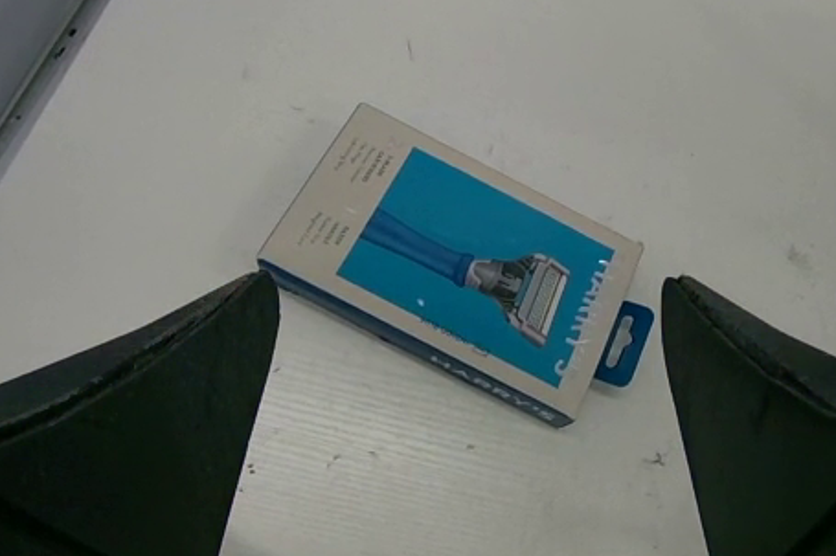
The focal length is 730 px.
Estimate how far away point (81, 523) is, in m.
0.08
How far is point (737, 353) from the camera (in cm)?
10.5
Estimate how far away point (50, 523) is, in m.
0.07
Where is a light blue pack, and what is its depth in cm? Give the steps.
Location: (408, 237)
Edges: (305, 186), (607, 341)
Span in pixels = sqrt((607 - 305)^2 + (341 - 186)^2) = 339 px
True span ≈ 18.8 cm
Depth = focal length * true span / span in pixels = 730 * 18.8 / 339 = 40.5 cm
